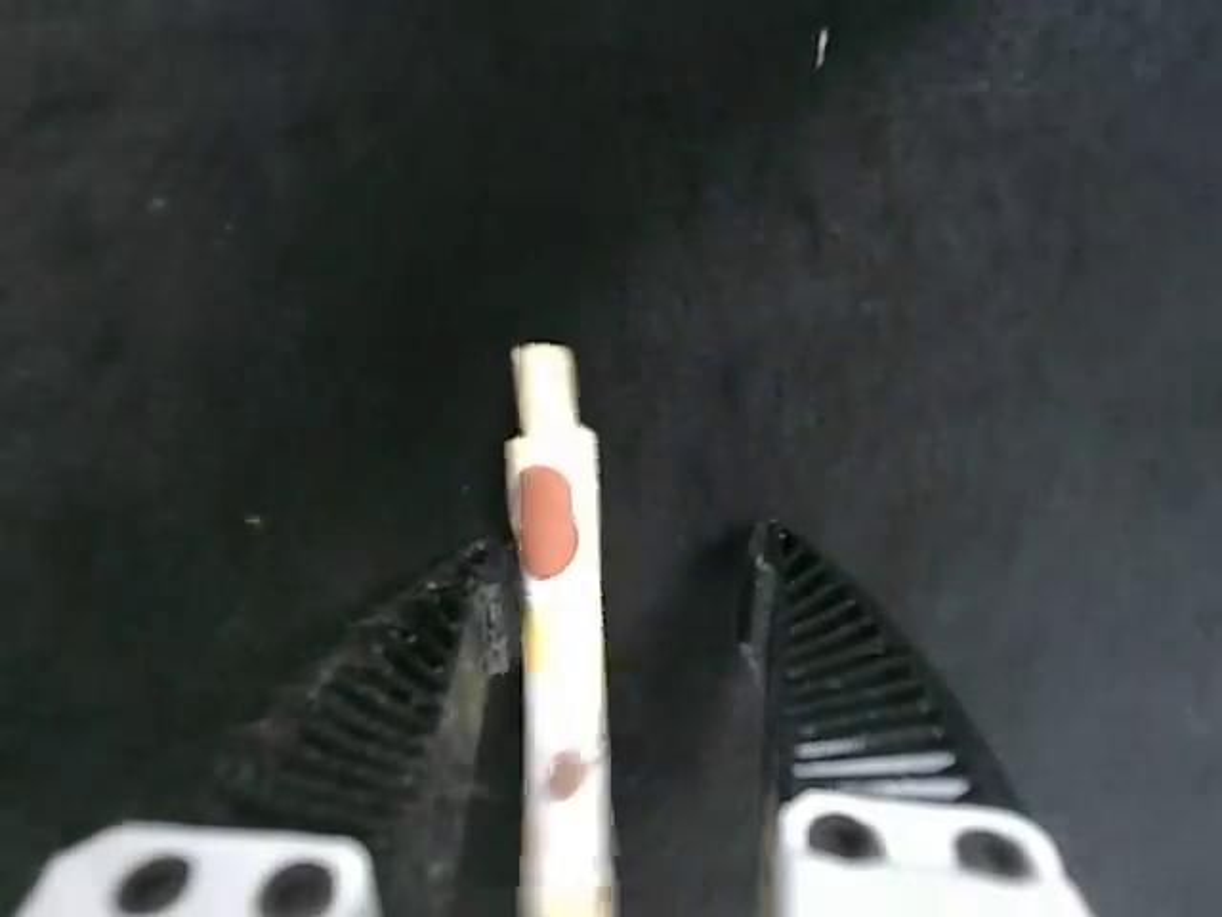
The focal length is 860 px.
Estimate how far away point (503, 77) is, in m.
0.12
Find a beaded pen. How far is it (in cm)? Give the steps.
Location: (552, 572)
Edges: (524, 631), (603, 629)
Apparent size = sqrt((603 - 524)^2 + (631 - 629)^2) = 79 px
Physical size: about 1.2 cm
Distance = focal length * physical size / apparent size = 860 * 1.2 / 79 = 13.1 cm
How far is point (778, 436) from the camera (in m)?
0.14
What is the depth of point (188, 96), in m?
0.11
